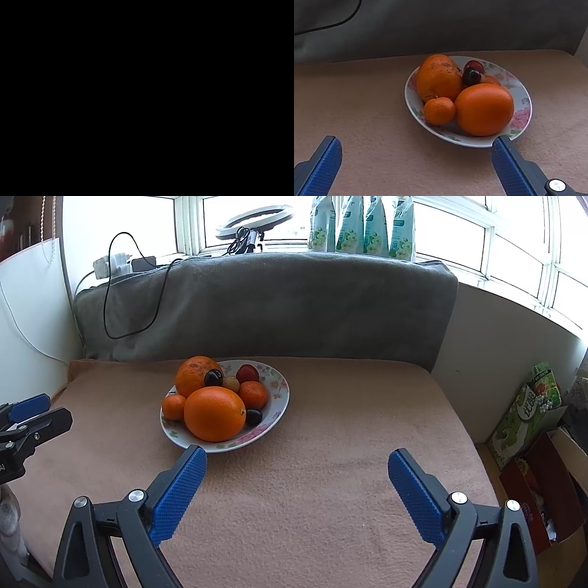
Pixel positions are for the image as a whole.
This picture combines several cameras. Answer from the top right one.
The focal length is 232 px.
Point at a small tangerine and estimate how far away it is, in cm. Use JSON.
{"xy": [439, 111], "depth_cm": 25.7}
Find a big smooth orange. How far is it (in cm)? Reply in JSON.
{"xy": [484, 109], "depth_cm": 25.4}
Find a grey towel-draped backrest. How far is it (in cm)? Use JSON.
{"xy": [391, 3], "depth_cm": 32.6}
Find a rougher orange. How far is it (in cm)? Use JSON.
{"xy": [438, 76], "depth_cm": 28.3}
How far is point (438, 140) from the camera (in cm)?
28.1
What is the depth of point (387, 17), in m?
0.333
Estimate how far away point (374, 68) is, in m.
0.381
